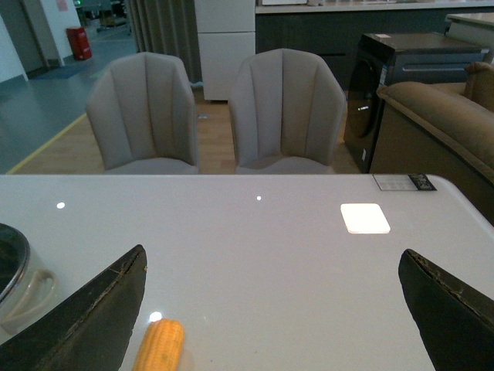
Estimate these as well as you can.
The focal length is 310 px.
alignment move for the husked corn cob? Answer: 114mm left, then 284mm down
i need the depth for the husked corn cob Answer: 370mm
